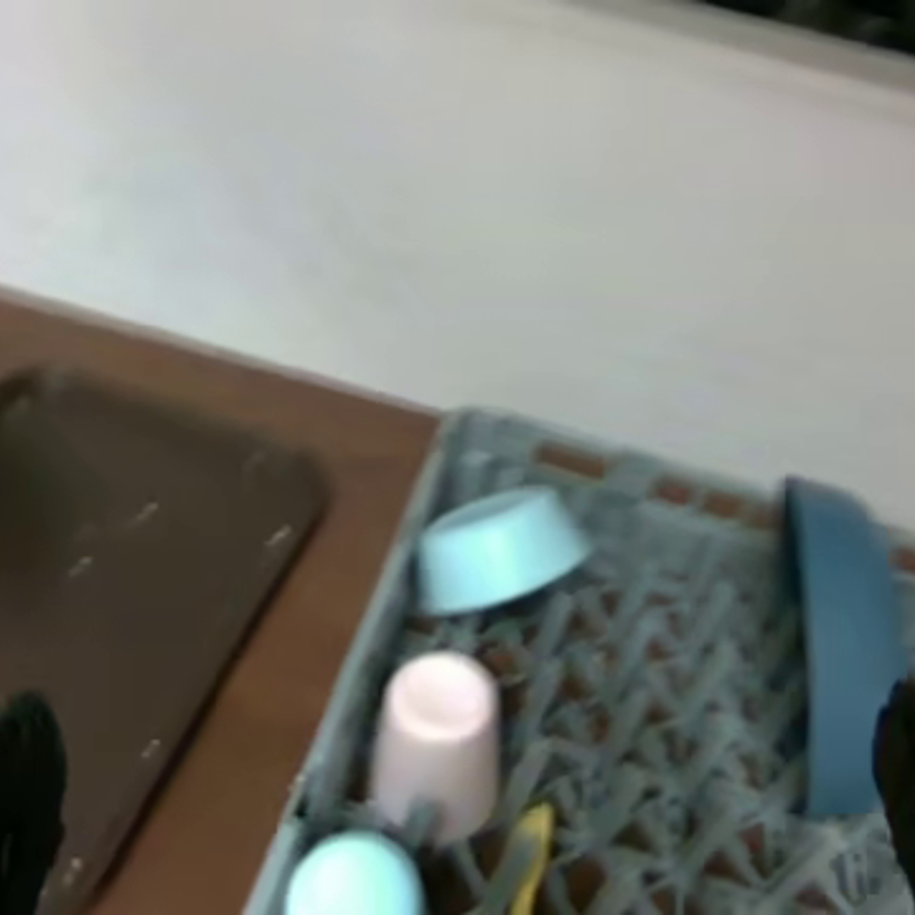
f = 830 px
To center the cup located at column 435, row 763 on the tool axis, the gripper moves 0.4 inches to the left and 9.7 inches down.
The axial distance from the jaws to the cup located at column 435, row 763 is 9.7 inches.
